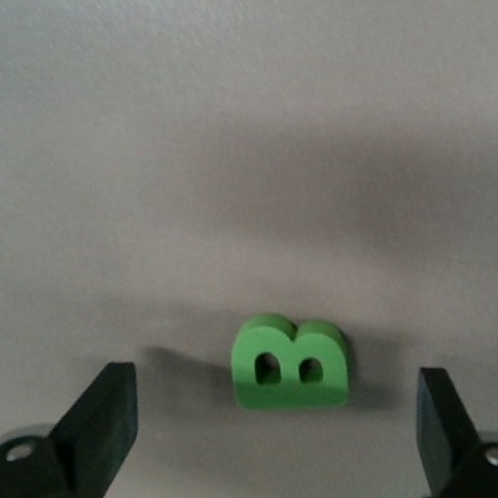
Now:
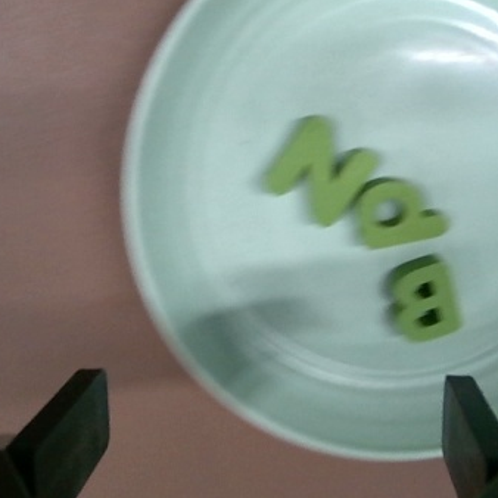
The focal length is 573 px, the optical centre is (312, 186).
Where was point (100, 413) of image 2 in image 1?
on the gripper
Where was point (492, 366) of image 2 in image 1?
out of view
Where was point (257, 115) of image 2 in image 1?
out of view
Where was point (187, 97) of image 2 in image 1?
out of view
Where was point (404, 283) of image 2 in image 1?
out of view
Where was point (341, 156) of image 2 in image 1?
out of view
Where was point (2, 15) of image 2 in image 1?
out of view
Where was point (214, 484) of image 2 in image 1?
out of view
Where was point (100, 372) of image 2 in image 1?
on the gripper
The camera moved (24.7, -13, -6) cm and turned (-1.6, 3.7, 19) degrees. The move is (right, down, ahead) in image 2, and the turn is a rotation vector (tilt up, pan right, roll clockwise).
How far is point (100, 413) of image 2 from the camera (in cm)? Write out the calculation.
In image 1: it moves with the camera, so can't triangulate
Estimated depth ≈ 14.6 cm
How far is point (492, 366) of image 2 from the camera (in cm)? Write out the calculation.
In image 1: out of view, so can't triangulate
Estimated depth ≈ 22.5 cm
